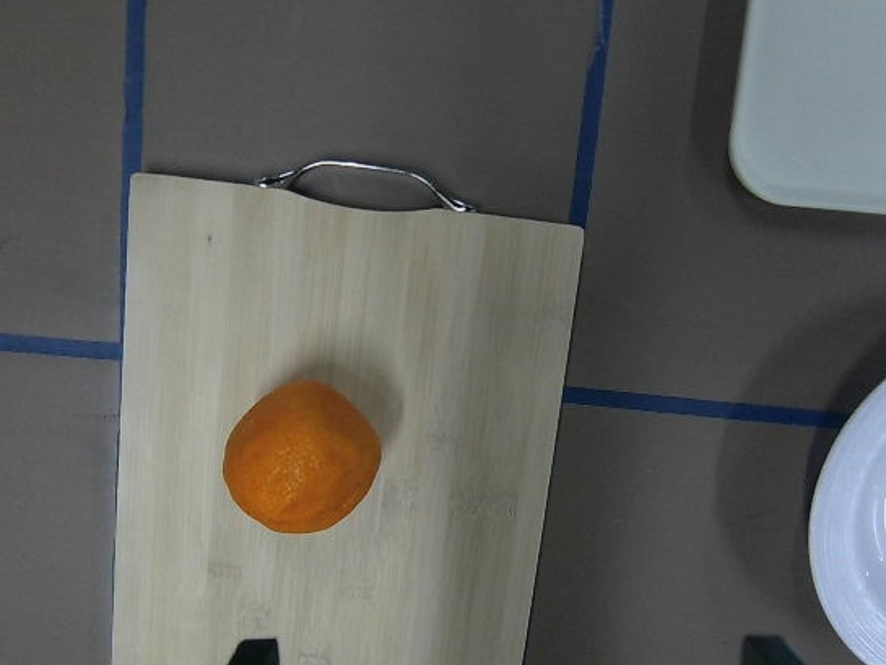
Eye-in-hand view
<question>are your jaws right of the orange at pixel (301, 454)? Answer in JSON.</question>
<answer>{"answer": true}</answer>
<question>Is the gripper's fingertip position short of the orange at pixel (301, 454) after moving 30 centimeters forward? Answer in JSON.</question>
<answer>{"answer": false}</answer>
